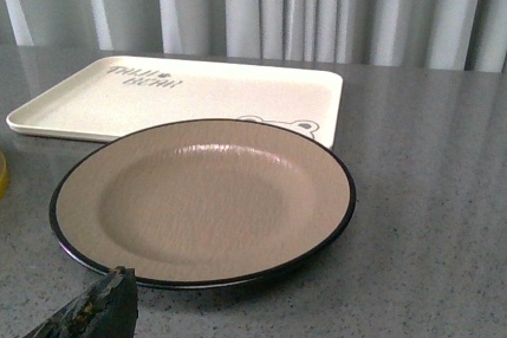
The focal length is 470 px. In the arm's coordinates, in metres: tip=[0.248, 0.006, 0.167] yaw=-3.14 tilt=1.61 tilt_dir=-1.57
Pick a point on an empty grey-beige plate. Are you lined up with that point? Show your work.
Empty grey-beige plate: at (203, 199)
Spot straight below the gripper: below the image
Error right in the image: about -0.075 m
Error up in the image: about 0.253 m
Image right, in the arm's axes = (cos(yaw), sin(yaw)) = (cos(-3.14), sin(-3.14)) = (-1.000, -0.002)
Image up, in the arm's axes = (-sin(yaw), cos(yaw)) = (0.002, -1.000)
Move = error right * image right + error up * image up = -0.075 * (-1.000, -0.002) + 0.253 * (0.002, -1.000) = (0.076, -0.253) m
New position = tip + move = (0.248, 0.006) + (0.076, -0.253) = (0.324, -0.247) m
Length of the move = sqrt(0.076^2 + (-0.253)^2) = 0.264 m
Lined up (within 0.02 m)? 0.264 >= 0.02, so no
